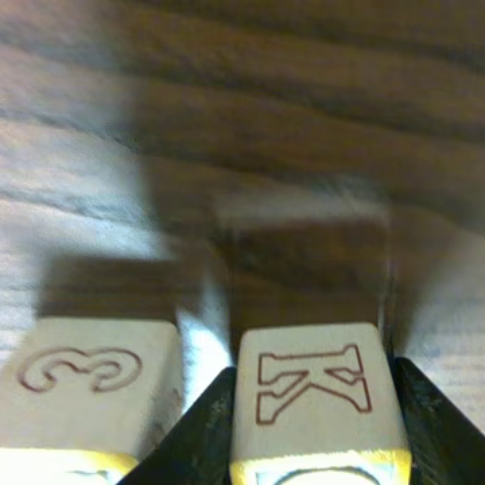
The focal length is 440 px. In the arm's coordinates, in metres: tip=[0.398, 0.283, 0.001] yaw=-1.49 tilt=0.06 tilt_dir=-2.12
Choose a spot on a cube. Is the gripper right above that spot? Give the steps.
Cube: at (318, 425)
Where the gripper would land: (304, 378)
Error right in the image ≈ 0.001 m
Error up in the image ≈ 0.013 m (as if seen from straight overhead; perspective puts the point's pixel below the landing spot)
Image right, in the arm's axes = (cos(yaw), sin(yaw)) = (cos(-1.49), sin(-1.49)) = (0.081, -0.997)
Image up, in the arm's axes = (-sin(yaw), cos(yaw)) = (0.997, 0.081)
Move = error right × image right + error up × image up = 0.001 × (0.081, -0.997) + 0.013 × (0.997, 0.081) = (0.013, 0.000) m
Goal = tip + move = (0.398, 0.283) + (0.013, 0.000) = (0.411, 0.283) m
Distance to move = √(0.013² + 0.000²) = 0.013 m
Lined up (within 0.02 m)? 0.013 < 0.02, so yes
